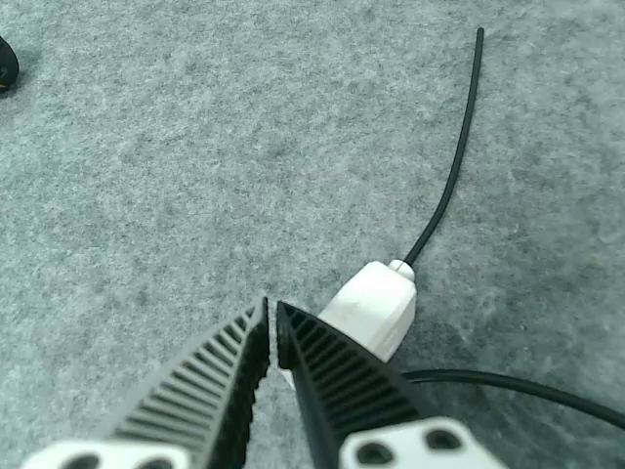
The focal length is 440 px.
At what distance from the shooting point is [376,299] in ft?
0.532

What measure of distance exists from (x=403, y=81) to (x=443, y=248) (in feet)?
0.325

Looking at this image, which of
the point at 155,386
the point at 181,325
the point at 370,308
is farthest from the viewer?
the point at 181,325

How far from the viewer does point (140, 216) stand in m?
0.242

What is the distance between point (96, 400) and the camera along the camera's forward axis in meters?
0.214

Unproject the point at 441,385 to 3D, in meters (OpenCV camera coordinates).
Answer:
(0.057, 0.063, 0.184)

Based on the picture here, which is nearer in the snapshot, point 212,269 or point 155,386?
point 155,386

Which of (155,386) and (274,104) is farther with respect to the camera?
(274,104)

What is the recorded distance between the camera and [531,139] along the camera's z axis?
0.226 m

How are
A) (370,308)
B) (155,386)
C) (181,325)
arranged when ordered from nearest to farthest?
(155,386)
(370,308)
(181,325)

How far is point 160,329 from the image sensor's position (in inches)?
8.70

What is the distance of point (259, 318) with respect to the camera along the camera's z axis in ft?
0.396

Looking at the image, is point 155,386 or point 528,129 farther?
point 528,129

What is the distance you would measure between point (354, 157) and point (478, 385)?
0.409 feet

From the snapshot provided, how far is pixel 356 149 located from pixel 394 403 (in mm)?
171

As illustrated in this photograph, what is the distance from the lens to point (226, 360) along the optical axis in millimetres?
100

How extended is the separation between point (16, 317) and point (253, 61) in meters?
0.192

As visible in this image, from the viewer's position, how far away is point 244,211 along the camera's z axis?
23.5cm

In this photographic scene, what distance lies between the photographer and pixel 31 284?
237 millimetres

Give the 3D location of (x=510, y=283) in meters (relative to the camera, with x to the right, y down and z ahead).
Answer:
(0.095, 0.023, 0.204)

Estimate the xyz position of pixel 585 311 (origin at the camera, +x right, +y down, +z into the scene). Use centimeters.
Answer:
(12.5, 3.5, 19.7)

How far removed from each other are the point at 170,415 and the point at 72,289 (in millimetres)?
177

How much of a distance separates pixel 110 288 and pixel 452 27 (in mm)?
237
